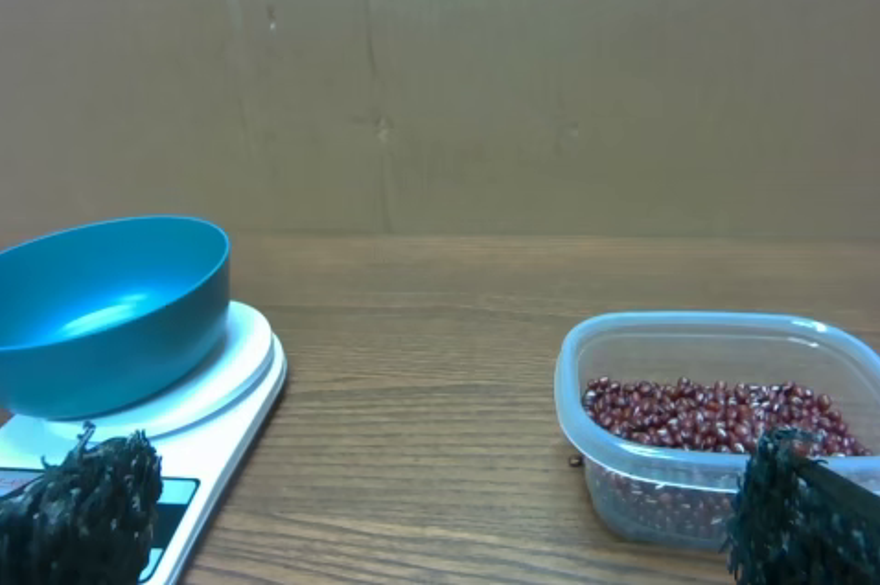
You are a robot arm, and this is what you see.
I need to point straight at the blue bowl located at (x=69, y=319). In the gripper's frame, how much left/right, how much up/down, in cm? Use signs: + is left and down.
27.2, 14.5
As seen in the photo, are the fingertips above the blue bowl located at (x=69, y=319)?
no
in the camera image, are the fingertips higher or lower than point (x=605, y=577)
higher
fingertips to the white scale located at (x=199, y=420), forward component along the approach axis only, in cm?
20.2
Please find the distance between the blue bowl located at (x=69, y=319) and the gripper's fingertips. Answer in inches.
16.5
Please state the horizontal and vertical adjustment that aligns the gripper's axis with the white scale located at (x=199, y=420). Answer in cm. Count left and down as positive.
15.0, 16.3
